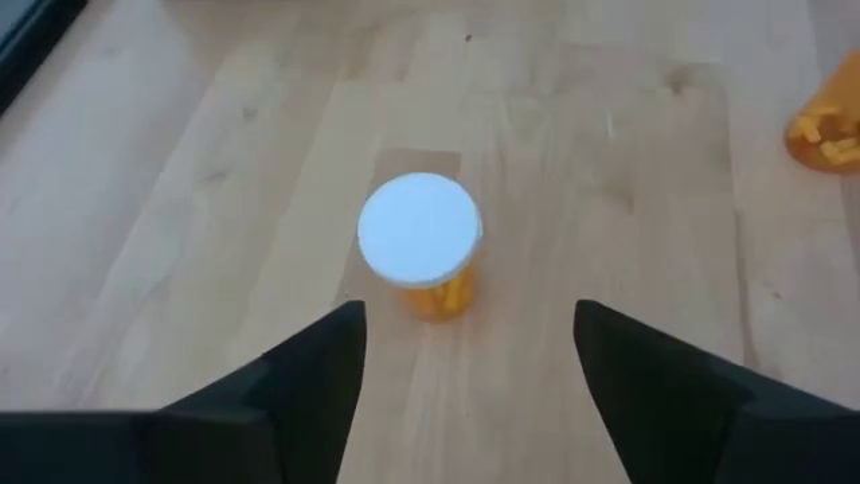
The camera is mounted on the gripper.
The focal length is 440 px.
1. If the orange bottle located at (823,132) stays put, which way does the white cap located at (419,221) go to reach it, right or left?
right
2. For reaching the orange bottle, does the white cap located at (419,221) go up or down in the picture?
up
3. If the camera-carrying gripper advances 9.7 centimeters, do the fingertips travel past the point even with the white cap located at (419,221)?
yes
